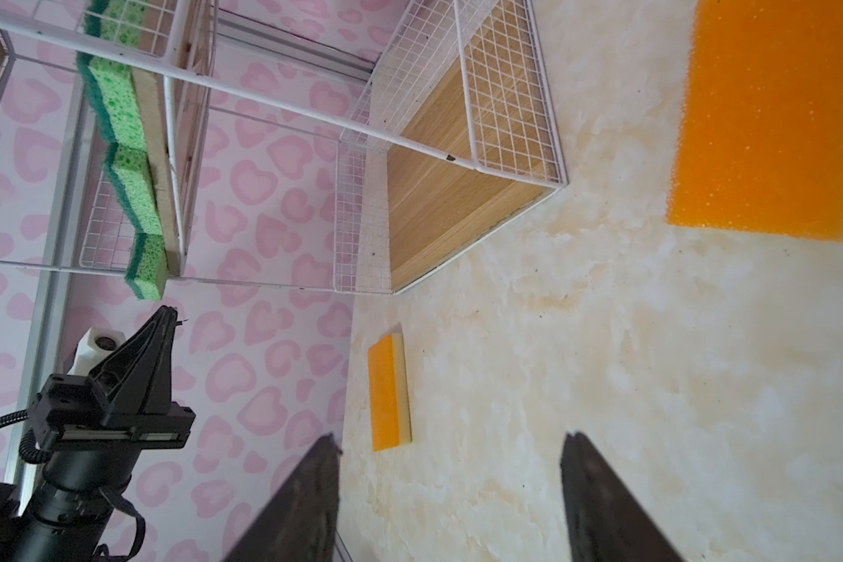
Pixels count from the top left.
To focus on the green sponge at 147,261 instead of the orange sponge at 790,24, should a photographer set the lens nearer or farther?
farther

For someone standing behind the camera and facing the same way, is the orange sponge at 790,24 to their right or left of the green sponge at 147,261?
right

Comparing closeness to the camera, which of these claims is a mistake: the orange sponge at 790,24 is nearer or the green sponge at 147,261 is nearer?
the green sponge is nearer

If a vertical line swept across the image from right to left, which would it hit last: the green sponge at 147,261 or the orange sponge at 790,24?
the green sponge

